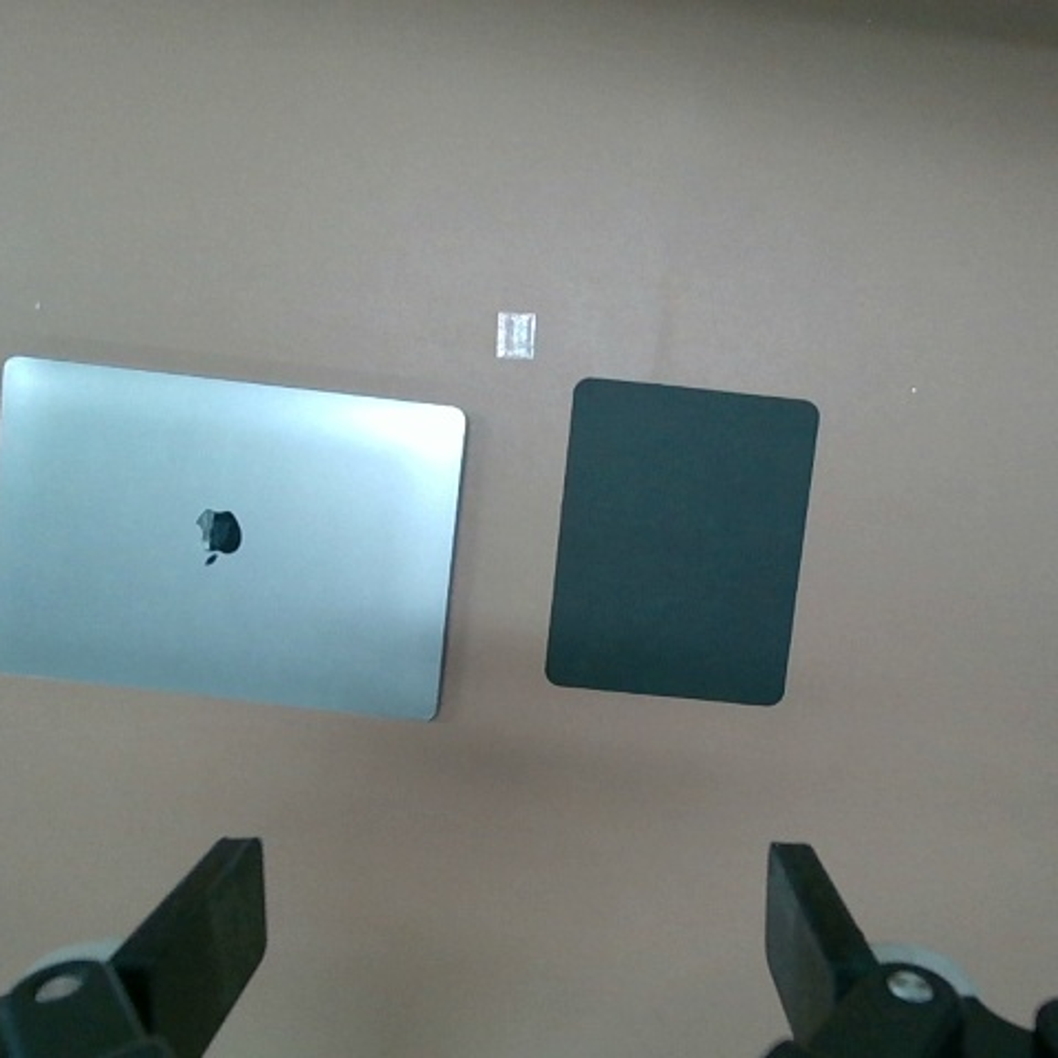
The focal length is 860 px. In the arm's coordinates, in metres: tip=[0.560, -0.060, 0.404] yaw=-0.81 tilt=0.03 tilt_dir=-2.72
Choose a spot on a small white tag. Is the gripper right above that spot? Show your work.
Small white tag: at (516, 331)
Where the gripper would land: (562, 561)
Error right in the picture ≈ -0.026 m
Error up in the picture ≈ 0.152 m
Picture right, in the arm's axes = (cos(yaw), sin(yaw)) = (cos(-0.81), sin(-0.81)) = (0.689, -0.724)
Picture up, in the arm's axes = (-sin(yaw), cos(yaw)) = (0.724, 0.689)
Move = error right · picture right + error up · picture up = -0.026 · (0.689, -0.724) + 0.152 · (0.724, 0.689) = (0.092, 0.124) m
New position = tip + move = (0.560, -0.060) + (0.092, 0.124) = (0.652, 0.064) m
Length of the move = √(0.092² + 0.124²) = 0.154 m
Lined up (within 0.02 m)? 0.154 ≥ 0.02, so no
